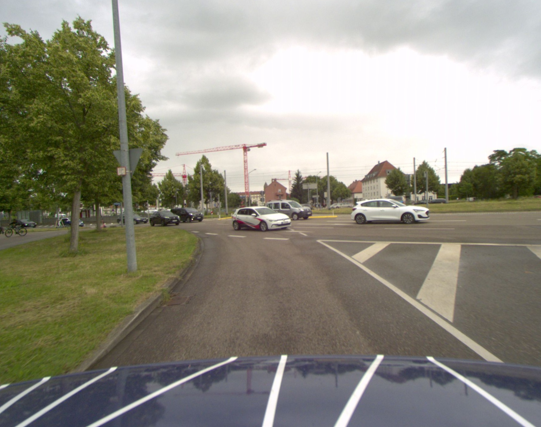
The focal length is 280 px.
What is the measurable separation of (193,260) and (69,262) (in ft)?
15.2

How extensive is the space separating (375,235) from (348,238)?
127 cm

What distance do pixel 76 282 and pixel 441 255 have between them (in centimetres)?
953

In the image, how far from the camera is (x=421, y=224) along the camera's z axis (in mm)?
15514

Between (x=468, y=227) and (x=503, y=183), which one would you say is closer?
(x=468, y=227)

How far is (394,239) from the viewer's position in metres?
10.8

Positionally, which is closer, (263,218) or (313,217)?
(263,218)

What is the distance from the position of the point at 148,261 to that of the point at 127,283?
284cm

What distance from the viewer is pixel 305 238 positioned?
12922 mm

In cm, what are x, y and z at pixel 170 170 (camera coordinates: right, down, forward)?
(-2581, -1126, 7569)

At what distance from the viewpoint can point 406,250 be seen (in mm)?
8574

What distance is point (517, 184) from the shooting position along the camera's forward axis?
64022 mm

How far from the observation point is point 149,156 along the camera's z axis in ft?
58.9

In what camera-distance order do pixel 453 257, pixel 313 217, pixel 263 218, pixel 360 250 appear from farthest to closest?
pixel 313 217 → pixel 263 218 → pixel 360 250 → pixel 453 257

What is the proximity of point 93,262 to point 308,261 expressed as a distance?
7.28 m

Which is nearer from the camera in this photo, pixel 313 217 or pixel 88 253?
pixel 88 253

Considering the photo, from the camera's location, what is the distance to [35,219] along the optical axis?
59.1 meters

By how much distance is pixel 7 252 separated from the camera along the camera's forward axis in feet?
48.2

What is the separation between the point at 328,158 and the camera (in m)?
41.8

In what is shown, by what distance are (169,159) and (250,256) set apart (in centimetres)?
1526

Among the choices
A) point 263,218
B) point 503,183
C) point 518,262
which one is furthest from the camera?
point 503,183

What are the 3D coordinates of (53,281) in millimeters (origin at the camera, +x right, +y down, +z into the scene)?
(-5576, 1753, 7667)

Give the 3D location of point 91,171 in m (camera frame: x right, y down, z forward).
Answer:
(-6.96, -1.65, 11.53)
